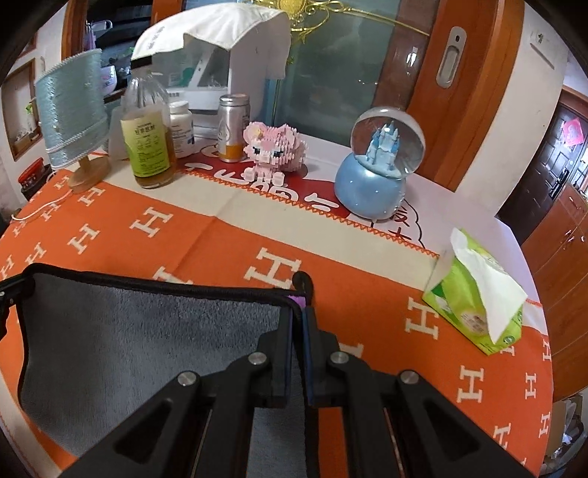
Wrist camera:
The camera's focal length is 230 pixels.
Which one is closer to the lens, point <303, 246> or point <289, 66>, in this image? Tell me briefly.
Point <303, 246> is closer to the camera.
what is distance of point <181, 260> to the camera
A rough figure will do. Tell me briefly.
Point <181, 260> sits about 22 centimeters away.
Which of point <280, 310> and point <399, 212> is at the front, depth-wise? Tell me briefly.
That would be point <280, 310>.
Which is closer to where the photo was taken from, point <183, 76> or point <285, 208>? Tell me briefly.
Point <285, 208> sits closer.
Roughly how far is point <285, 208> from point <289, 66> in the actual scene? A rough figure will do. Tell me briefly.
Roughly 39 centimeters in a straight line.
